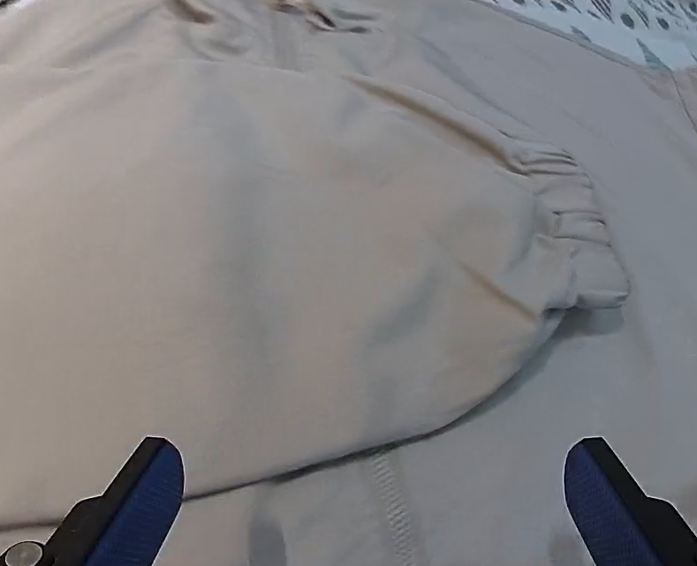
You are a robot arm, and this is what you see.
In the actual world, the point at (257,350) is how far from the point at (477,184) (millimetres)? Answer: about 122 millimetres
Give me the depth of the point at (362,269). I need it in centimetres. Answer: about 22.1 centimetres
